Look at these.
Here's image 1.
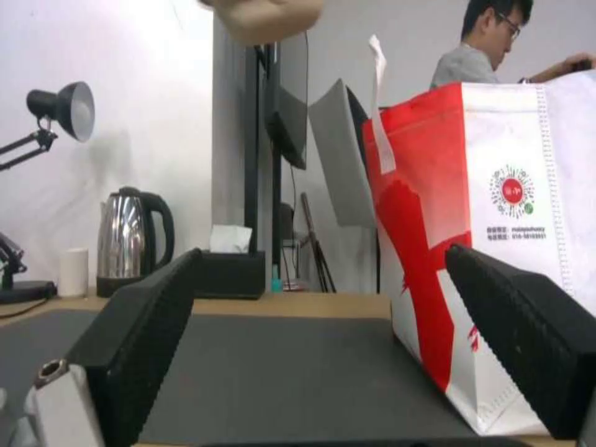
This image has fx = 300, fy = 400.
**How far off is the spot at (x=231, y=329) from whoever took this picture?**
620 mm

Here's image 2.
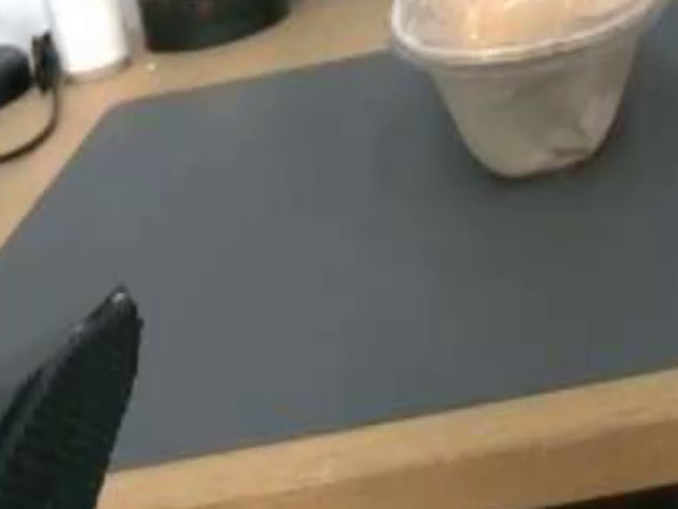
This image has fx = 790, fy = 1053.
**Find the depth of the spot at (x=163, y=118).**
606 mm

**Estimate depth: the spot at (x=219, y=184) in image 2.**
479 mm

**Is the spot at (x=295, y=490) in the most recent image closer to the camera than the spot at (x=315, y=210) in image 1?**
yes

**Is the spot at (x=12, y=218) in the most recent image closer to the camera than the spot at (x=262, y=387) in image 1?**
no

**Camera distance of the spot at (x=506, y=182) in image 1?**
327 mm

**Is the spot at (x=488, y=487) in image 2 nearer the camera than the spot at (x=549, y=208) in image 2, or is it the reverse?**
the spot at (x=488, y=487) in image 2

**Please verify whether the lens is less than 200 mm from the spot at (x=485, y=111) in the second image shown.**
no

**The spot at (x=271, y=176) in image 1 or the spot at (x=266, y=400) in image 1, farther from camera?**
the spot at (x=271, y=176) in image 1

